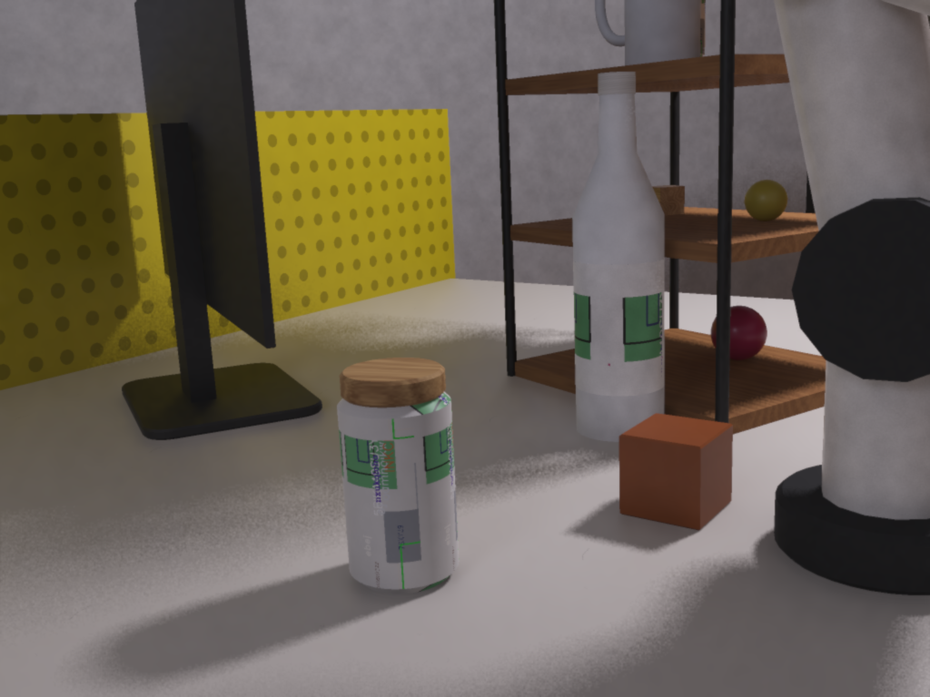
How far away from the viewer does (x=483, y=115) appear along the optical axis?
3.033 metres

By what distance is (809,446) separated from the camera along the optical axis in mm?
776

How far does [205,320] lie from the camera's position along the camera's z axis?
3.101ft

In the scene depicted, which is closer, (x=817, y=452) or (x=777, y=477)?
(x=777, y=477)

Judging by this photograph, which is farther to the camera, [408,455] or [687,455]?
[687,455]

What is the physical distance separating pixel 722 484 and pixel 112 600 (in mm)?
396

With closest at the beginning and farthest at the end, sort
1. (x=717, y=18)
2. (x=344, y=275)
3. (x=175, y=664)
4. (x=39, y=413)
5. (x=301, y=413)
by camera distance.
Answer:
(x=175, y=664) < (x=301, y=413) < (x=39, y=413) < (x=344, y=275) < (x=717, y=18)

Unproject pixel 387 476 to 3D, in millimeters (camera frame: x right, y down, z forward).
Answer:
(-43, 71, 537)

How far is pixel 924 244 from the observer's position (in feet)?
1.620

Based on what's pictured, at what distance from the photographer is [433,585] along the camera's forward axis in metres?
0.563

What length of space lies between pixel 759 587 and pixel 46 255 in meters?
0.893

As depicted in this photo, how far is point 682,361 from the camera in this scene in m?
1.007

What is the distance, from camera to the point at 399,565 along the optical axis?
0.549 metres

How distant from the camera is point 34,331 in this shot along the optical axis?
1.106 m

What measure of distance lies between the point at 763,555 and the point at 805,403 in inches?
12.35

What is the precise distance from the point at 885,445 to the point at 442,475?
25.0 cm

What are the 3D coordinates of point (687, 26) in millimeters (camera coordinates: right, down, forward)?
(194, -282, 843)

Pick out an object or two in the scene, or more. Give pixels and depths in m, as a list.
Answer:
- monitor [208,221]: 0.885 m
